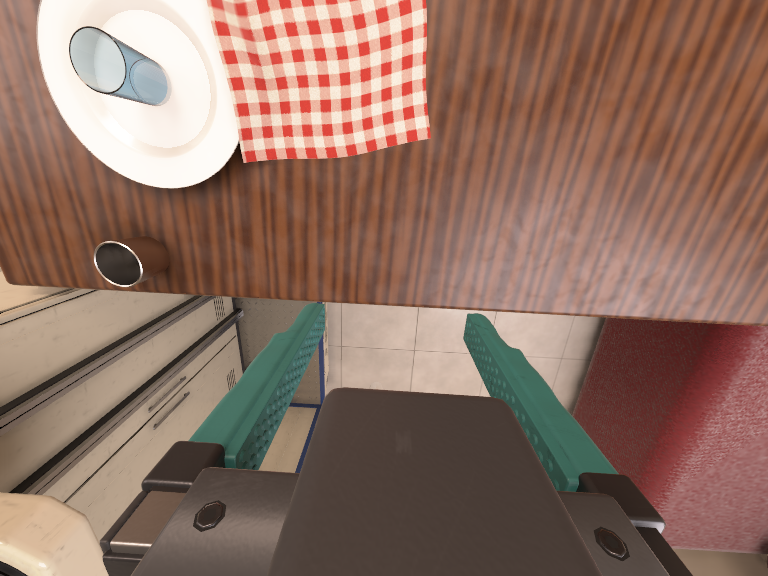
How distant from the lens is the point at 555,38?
0.354m

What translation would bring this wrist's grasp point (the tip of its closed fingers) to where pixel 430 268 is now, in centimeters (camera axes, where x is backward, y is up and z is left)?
(-29.2, 5.1, -6.8)

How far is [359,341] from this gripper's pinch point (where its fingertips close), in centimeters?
123.1

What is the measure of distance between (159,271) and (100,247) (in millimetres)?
73

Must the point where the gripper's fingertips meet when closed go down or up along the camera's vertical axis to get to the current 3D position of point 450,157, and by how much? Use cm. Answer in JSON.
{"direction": "up", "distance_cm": 20.2}

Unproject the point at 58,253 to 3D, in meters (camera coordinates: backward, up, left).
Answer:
(-0.469, 0.056, 0.530)

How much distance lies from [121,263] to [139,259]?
7.1 cm

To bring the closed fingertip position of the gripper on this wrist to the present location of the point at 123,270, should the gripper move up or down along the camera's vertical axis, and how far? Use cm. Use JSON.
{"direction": "up", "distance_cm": 4.6}

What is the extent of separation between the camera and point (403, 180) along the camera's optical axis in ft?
1.363

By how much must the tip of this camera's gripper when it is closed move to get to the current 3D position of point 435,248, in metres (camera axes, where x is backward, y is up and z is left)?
(-0.281, 0.081, -0.074)

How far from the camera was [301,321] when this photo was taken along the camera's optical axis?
0.463 feet

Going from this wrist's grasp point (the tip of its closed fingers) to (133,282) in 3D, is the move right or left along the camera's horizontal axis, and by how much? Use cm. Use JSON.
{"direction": "left", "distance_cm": 38.0}

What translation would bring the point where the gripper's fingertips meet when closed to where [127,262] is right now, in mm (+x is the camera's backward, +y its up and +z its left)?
(-286, 60, 410)

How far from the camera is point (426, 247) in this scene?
448 millimetres

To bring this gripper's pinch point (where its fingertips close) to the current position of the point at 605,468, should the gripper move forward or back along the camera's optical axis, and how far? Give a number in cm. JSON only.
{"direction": "back", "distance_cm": 9.5}

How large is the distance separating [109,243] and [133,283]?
0.062m

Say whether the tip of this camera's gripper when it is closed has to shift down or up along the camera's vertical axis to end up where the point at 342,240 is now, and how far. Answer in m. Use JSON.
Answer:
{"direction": "up", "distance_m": 0.093}

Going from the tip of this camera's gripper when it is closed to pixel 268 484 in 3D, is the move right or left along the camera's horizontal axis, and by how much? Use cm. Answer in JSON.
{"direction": "left", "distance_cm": 2.8}

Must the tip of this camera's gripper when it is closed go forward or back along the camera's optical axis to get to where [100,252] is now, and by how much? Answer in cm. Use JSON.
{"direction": "forward", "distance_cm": 24.2}

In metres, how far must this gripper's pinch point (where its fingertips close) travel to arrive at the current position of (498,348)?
0.060
